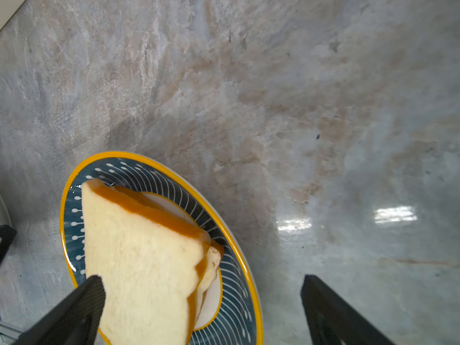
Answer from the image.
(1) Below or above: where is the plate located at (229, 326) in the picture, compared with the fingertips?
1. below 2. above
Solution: 1
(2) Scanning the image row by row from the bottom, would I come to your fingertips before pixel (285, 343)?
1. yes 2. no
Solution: 2
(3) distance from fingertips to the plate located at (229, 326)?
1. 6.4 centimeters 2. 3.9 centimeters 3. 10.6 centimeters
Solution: 3
